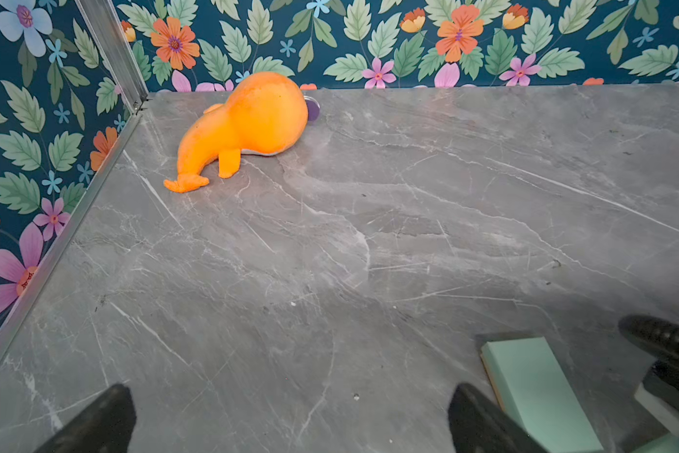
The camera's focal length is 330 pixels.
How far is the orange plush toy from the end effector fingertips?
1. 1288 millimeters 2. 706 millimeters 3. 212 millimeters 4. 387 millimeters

4. 387 millimeters

